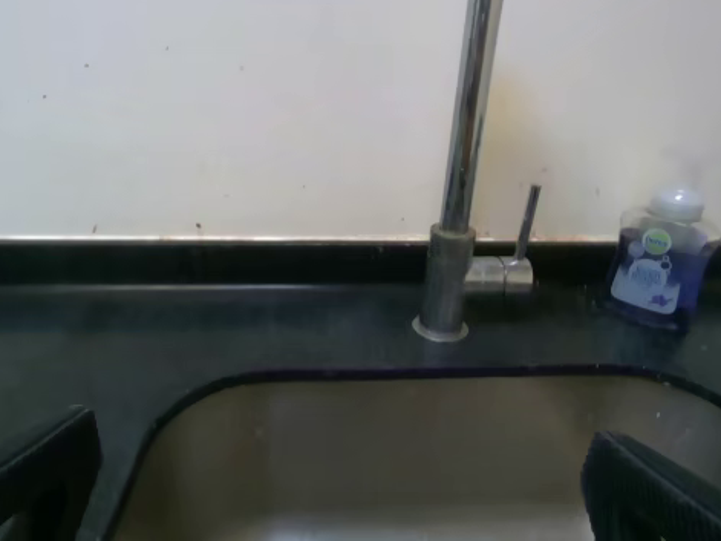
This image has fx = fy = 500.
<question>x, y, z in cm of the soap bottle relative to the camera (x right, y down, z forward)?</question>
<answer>(25.0, -2.6, 38.2)</answer>
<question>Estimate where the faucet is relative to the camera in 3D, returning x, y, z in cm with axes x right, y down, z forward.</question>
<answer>(8.4, 0.3, 36.0)</answer>
